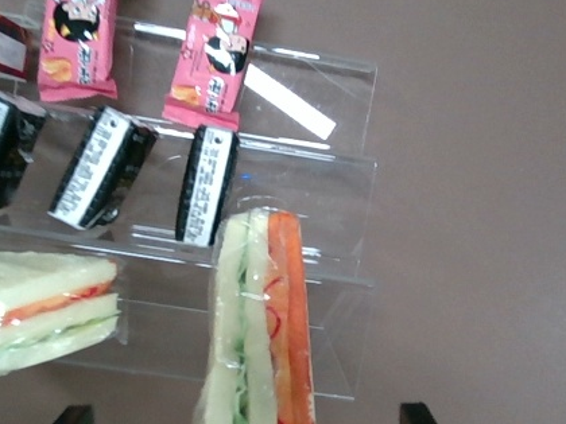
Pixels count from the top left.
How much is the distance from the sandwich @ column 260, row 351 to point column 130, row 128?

approx. 6.2 inches

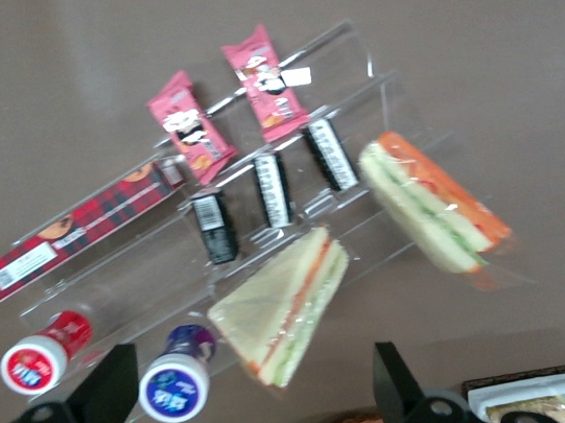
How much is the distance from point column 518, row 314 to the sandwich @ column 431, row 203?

approx. 14.3 inches

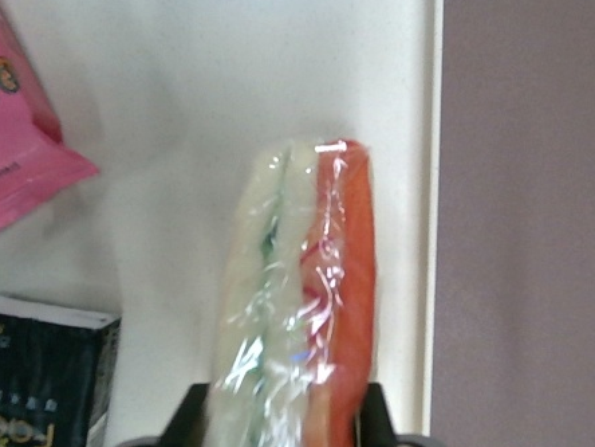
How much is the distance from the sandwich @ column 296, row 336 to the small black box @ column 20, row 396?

approx. 4.5 inches

